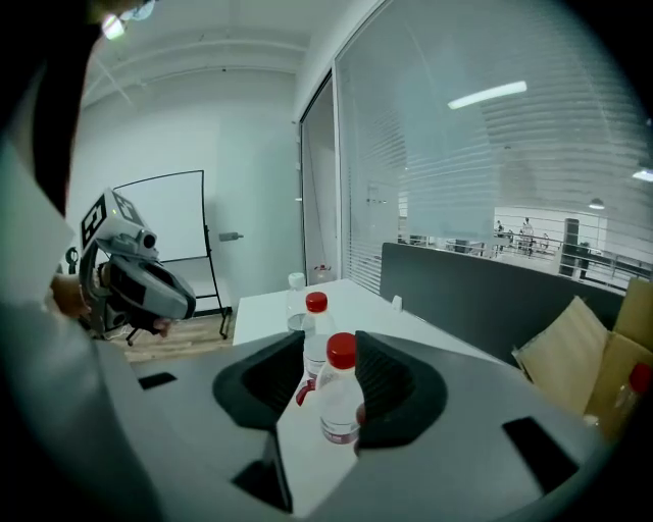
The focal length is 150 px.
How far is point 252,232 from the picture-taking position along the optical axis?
151.5cm

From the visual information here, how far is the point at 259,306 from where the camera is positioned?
1.979 ft

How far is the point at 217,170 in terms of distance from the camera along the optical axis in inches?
49.06

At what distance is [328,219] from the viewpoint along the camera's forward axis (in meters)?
2.153

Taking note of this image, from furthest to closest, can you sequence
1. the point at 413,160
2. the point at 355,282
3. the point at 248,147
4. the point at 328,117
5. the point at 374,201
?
the point at 328,117, the point at 248,147, the point at 355,282, the point at 374,201, the point at 413,160

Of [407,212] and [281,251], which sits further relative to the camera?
[281,251]

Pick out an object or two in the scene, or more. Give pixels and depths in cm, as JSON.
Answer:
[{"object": "red cap", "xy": [342, 351], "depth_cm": 11.8}]

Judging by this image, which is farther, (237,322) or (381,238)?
(381,238)

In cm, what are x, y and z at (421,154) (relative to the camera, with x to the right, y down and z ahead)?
(33.4, -36.2, 44.0)

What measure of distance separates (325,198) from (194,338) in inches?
92.55

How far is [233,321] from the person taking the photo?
1539 mm

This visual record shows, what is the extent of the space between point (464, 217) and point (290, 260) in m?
1.649

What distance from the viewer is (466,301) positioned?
322mm

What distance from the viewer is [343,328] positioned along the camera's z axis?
1.514 feet

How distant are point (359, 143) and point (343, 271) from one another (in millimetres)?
758

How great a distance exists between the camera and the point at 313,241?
82.70 inches

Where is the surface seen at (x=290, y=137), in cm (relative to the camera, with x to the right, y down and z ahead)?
(-44.7, -140.0, 152.5)

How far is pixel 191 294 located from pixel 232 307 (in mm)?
1768
